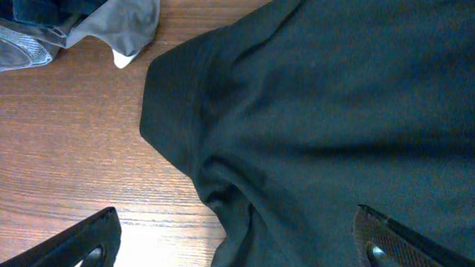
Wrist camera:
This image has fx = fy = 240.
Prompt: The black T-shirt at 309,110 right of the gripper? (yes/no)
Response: Yes

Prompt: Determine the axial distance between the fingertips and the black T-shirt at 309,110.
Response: 11.9 centimetres

